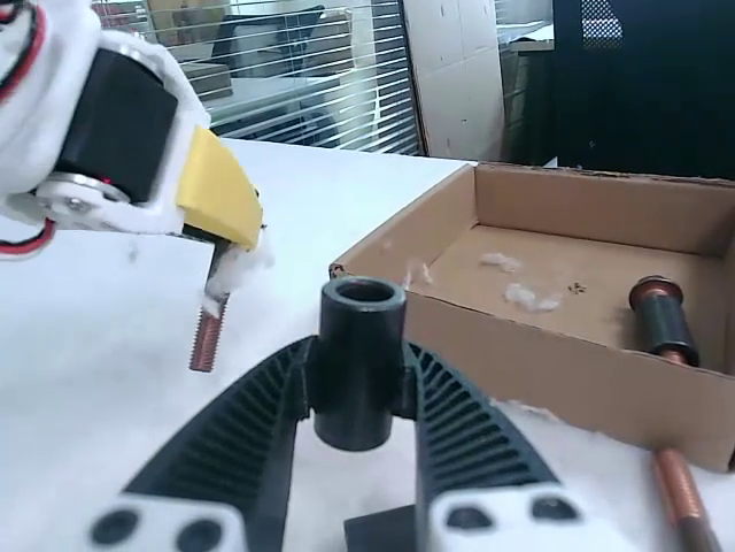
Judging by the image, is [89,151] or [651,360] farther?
[651,360]

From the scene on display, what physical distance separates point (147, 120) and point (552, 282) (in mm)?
218

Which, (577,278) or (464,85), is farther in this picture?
(464,85)

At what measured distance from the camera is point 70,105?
4.35 inches

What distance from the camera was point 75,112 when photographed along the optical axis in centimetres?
11.3

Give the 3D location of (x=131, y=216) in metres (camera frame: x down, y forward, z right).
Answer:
(-0.014, 0.122, -0.057)

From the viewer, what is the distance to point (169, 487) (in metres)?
0.081

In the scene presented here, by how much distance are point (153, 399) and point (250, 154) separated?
399 mm

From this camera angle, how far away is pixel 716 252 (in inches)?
11.07

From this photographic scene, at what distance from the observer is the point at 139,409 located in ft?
0.756

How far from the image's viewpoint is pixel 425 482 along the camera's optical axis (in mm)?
84

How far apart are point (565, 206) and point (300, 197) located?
9.13 inches

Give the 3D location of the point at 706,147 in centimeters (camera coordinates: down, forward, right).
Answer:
(-13.7, 55.2, 35.1)

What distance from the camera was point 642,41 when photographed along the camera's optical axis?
0.530 meters

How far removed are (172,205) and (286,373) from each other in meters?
0.053

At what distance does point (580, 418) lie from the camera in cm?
18.5

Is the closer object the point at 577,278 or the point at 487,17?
the point at 577,278

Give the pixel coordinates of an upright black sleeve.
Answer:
(362, 358)
